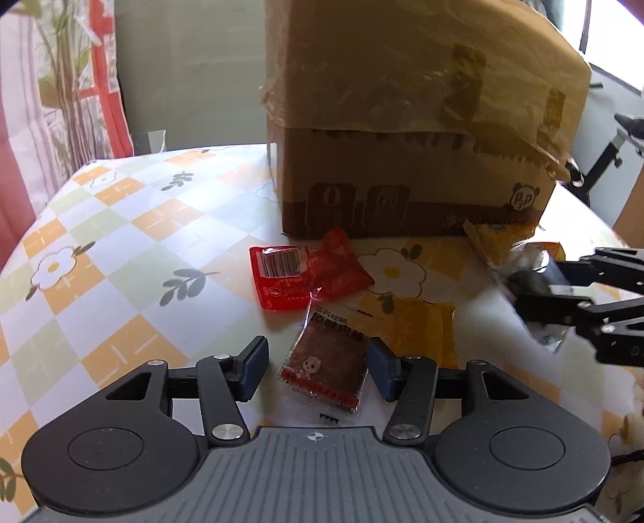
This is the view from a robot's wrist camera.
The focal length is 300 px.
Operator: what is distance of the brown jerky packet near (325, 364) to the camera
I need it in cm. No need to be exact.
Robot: 16
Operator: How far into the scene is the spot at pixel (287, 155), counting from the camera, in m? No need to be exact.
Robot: 0.19
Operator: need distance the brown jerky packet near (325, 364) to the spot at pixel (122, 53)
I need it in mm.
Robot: 1411
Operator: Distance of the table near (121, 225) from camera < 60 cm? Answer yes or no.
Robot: Yes
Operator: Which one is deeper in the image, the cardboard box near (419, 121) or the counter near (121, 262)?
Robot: counter
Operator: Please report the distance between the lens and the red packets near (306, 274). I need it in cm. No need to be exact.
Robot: 21
